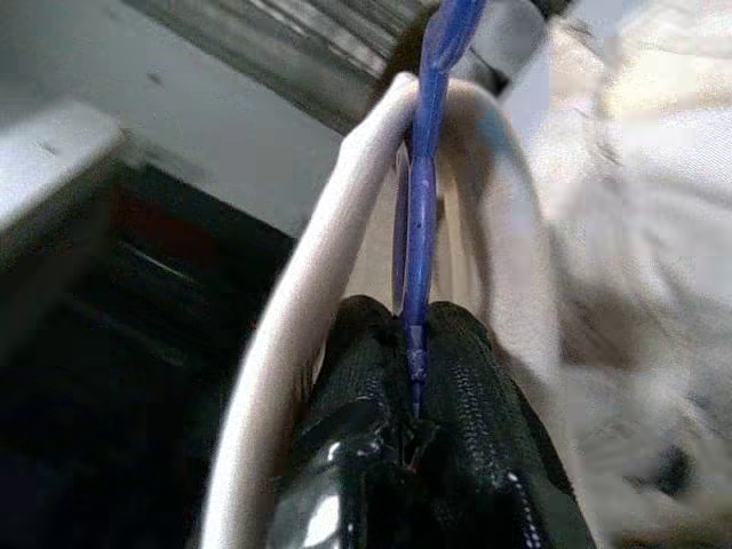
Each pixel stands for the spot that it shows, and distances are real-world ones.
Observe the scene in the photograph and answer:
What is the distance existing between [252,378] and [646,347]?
0.610 ft

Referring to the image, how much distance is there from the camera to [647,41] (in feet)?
0.977

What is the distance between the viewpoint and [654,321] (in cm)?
19.2

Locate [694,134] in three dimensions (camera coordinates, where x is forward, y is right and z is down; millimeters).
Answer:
(202, 145, -61)

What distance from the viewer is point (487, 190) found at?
10.5 cm

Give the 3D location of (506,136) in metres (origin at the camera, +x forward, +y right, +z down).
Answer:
(0.101, 0.031, -0.030)

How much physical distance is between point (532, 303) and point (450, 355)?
42 mm

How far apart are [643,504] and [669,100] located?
0.209 m

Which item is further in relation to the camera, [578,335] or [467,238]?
[578,335]

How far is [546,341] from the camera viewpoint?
107 millimetres

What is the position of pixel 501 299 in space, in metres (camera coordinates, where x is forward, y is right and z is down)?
(0.108, 0.032, 0.006)

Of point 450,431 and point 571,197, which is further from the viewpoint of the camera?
point 571,197

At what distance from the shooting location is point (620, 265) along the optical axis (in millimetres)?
212

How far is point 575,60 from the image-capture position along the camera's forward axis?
0.371 metres

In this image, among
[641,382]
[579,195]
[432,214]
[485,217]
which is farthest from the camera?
[579,195]

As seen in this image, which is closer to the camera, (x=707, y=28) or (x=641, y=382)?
(x=641, y=382)

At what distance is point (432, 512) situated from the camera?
0.059 meters

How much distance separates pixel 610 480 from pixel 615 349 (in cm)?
5.6

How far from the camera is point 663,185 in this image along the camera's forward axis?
20.8 centimetres

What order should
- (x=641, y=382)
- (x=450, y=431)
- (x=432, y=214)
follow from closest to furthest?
(x=450, y=431), (x=432, y=214), (x=641, y=382)

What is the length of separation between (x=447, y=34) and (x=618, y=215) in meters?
0.184

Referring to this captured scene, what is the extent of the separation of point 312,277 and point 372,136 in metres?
0.032

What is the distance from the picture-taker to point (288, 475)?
60mm
